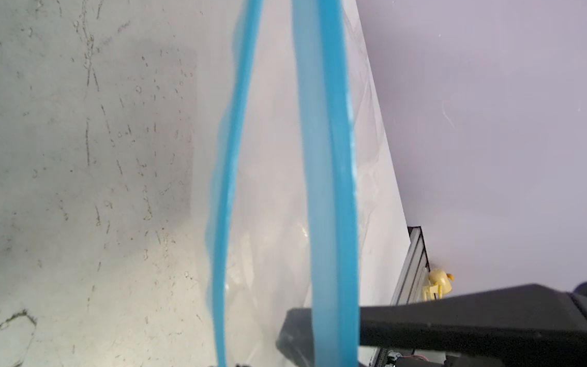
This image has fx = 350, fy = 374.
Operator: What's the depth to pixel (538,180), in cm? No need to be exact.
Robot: It's about 61 centimeters away.
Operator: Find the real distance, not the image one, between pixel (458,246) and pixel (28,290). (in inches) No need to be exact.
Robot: I'd say 28 inches.
